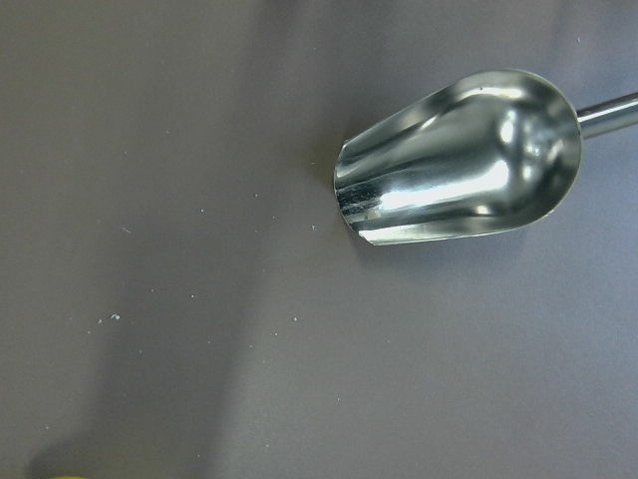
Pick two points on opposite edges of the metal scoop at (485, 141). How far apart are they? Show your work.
Real size ~ 9.8 cm
Endpoints: (474, 74), (500, 231)
Size in the image = sqrt((500 - 474)**2 + (231 - 74)**2) = 159 px
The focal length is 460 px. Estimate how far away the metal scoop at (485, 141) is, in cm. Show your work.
Depth = focal length * real size / size in the image = 460 * 9.8 / 159 = 28.4 cm
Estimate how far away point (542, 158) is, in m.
0.285
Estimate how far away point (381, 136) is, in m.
0.292
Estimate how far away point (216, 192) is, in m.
0.310
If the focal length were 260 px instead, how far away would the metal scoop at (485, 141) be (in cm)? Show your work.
Depth = focal length * real size / size in the image = 260 * 9.8 / 159 = 16.0 cm
